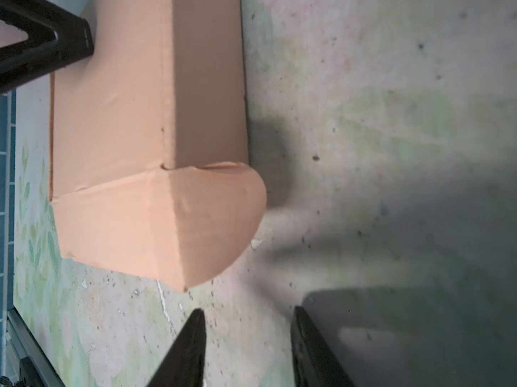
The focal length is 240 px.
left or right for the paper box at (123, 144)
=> Measured against the claw, the paper box at (123, 144) lies left.
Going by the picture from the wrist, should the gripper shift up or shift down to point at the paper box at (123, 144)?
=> To point straight at the paper box at (123, 144), the robot's hand shifts in its camera picture up.
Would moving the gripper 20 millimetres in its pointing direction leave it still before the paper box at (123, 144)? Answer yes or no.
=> yes
